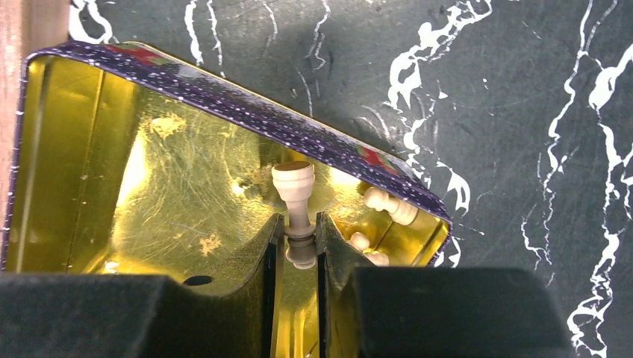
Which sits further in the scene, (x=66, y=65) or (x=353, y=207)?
(x=353, y=207)

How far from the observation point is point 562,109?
173 mm

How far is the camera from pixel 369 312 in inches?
1.26

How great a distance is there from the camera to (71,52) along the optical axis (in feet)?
0.346

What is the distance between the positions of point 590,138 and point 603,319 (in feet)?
0.495

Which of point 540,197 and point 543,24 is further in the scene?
point 540,197

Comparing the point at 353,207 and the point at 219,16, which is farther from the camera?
the point at 353,207

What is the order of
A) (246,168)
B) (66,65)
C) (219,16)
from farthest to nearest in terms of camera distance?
(246,168) > (219,16) > (66,65)

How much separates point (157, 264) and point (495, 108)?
21.6 cm

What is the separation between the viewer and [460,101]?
6.69 inches

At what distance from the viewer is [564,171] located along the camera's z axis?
7.40 inches

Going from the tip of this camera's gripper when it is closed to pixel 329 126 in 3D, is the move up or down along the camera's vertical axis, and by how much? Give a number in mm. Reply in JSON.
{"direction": "up", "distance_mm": 47}

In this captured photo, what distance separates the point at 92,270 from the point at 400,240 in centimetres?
18.3

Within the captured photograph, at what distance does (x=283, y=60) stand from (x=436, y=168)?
10.3cm

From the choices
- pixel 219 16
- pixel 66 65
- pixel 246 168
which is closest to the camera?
pixel 66 65

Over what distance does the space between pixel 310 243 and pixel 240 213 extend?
0.208 ft

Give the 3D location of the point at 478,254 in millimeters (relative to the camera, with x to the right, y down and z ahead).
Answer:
(105, 47, 210)

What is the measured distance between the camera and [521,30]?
0.157 m

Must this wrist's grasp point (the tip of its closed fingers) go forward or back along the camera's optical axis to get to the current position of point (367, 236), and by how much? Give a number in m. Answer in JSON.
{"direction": "forward", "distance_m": 0.045}

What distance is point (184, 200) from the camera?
18.2 cm

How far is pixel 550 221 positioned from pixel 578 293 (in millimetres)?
70

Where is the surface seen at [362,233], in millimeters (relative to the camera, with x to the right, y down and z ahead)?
(27, 31, 192)

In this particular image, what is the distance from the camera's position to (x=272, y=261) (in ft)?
0.307

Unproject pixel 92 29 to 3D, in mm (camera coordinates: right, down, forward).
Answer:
(-106, -72, 151)

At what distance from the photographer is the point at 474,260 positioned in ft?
0.695

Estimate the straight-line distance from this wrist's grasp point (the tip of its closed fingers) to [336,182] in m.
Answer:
0.042

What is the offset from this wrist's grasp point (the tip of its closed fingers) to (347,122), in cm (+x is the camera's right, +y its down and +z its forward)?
(2.4, -4.9, 2.3)
